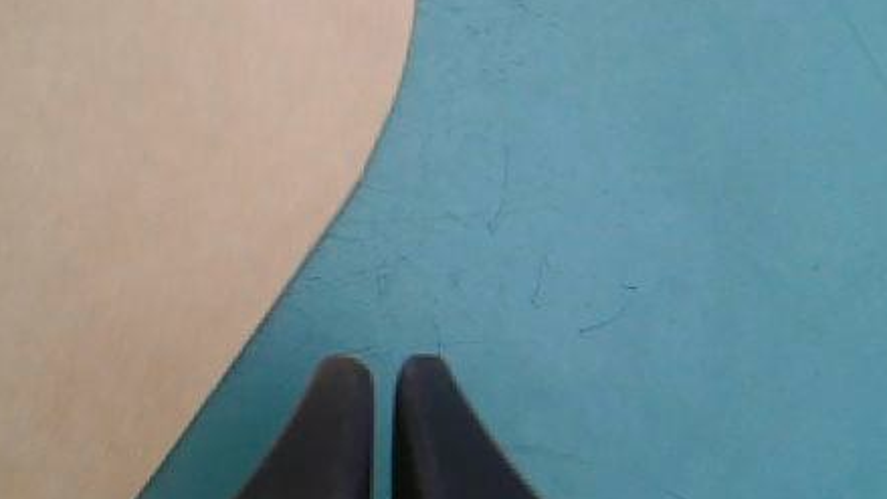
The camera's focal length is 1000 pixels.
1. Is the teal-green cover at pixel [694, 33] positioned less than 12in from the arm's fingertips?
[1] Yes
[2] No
[1] Yes
